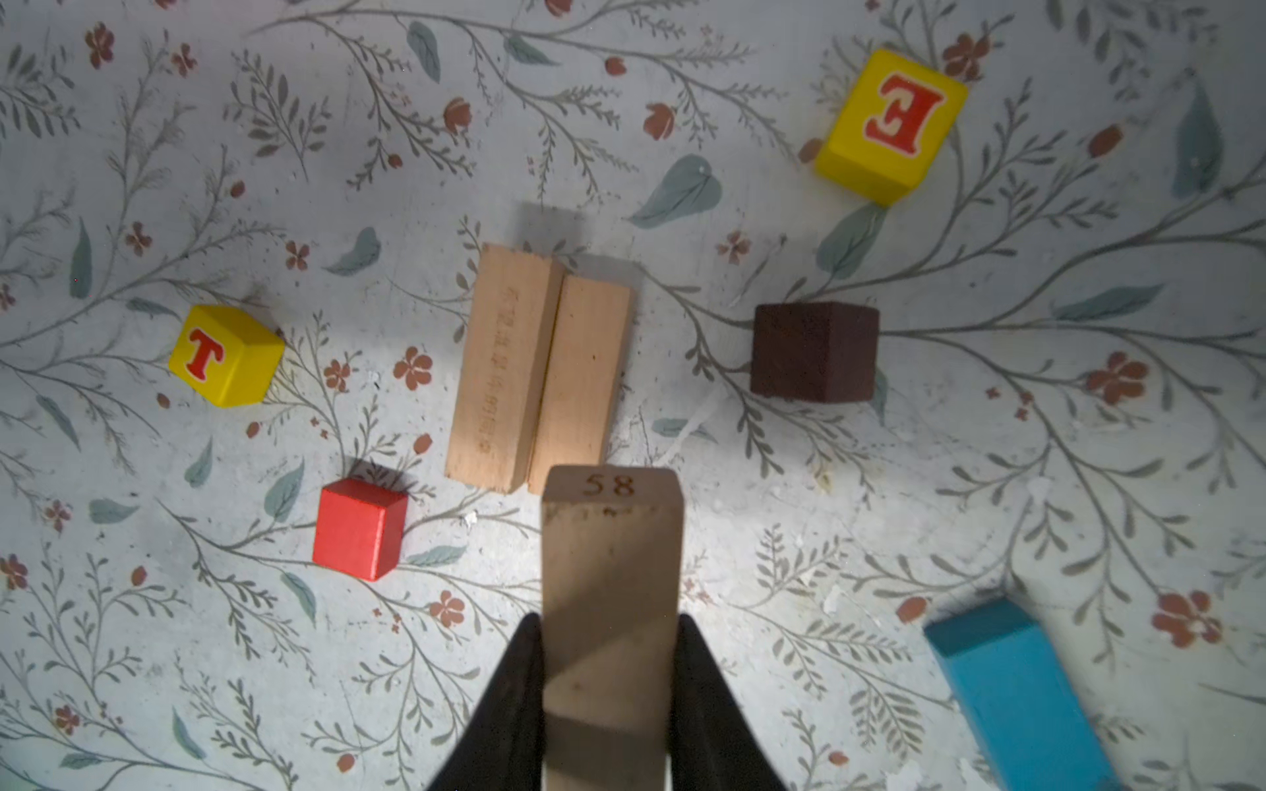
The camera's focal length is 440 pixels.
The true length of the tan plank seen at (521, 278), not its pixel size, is 7.3 cm.
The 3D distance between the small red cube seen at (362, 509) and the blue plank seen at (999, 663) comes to 22.6 cm.
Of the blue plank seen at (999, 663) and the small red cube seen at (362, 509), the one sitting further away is the small red cube.
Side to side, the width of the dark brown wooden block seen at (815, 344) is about 4.0 cm.
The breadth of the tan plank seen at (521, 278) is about 2.7 cm.
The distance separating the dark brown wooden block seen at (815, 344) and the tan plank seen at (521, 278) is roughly 9.4 cm.
